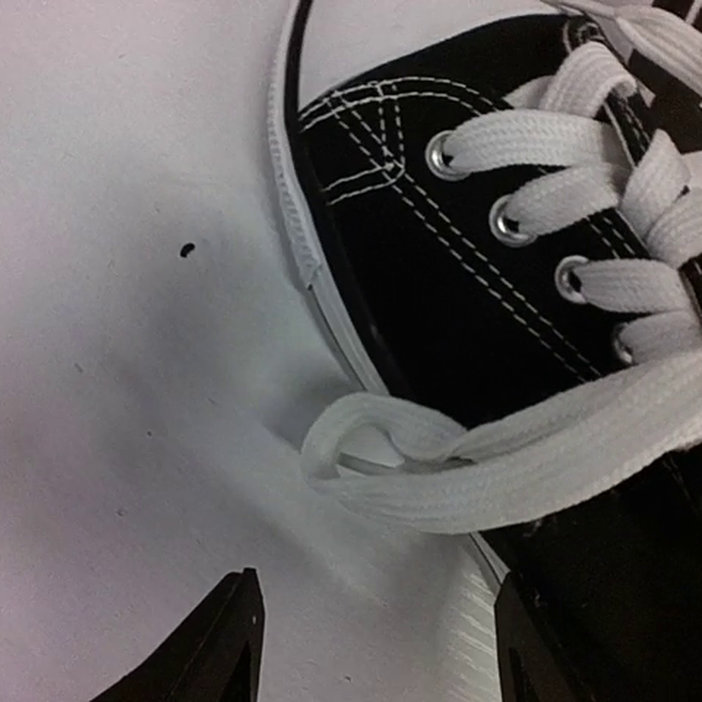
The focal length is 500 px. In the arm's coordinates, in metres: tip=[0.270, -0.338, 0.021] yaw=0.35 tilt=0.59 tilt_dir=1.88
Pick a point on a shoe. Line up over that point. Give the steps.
Shoe: pixel (516, 335)
Spot straight below the gripper: (385, 564)
Error right in the image: about 0.023 m
Error up in the image: about 0.051 m
Image right, in the arm's axes = (cos(yaw), sin(yaw)) = (cos(0.35), sin(0.35)) = (0.939, 0.343)
Image up, in the arm's axes = (-sin(yaw), cos(yaw)) = (-0.343, 0.939)
Move = error right * image right + error up * image up = 0.023 * (0.939, 0.343) + 0.051 * (-0.343, 0.939) = (0.004, 0.056) m
Goal = tip + move = (0.270, -0.338) + (0.004, 0.056) = (0.274, -0.282) m
Distance to move = sqrt(0.004^2 + 0.056^2) = 0.056 m
Already lined up (within 0.02 m)? 0.056 >= 0.02, so no
